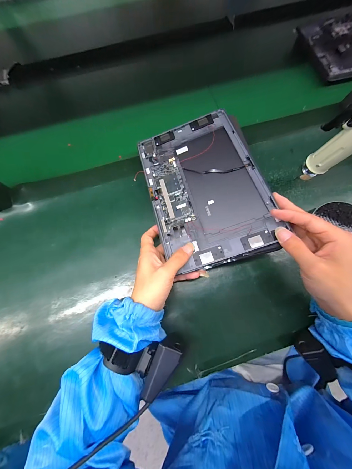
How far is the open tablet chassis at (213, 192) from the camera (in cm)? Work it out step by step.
Edges: (179, 126), (235, 261)
Real size ~ 22.9 cm
Apparent size = sqrt((235 - 179)**2 + (261 - 126)**2) = 146 px
Focal length ~ 190 px
Distance from the camera = focal length * real size / apparent size = 190 * 22.9 / 146 = 29.8 cm
